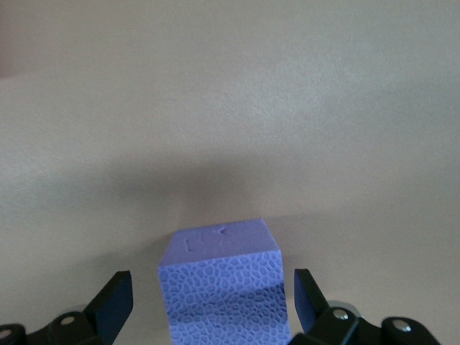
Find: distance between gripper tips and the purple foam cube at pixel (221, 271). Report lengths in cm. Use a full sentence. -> From the fingertips, the distance to the purple foam cube at pixel (221, 271) comes to 3.1 centimetres.
